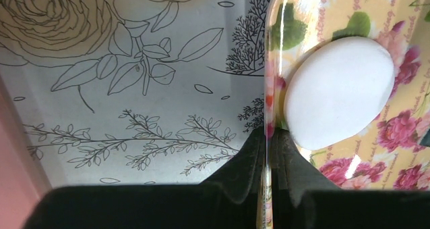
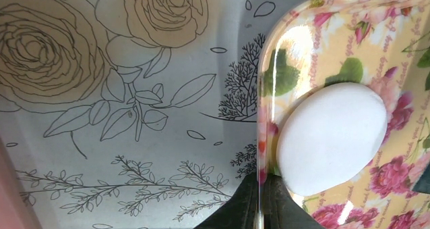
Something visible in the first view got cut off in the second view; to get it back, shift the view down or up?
down
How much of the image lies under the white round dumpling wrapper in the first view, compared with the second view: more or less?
more
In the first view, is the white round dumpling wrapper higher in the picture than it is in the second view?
yes
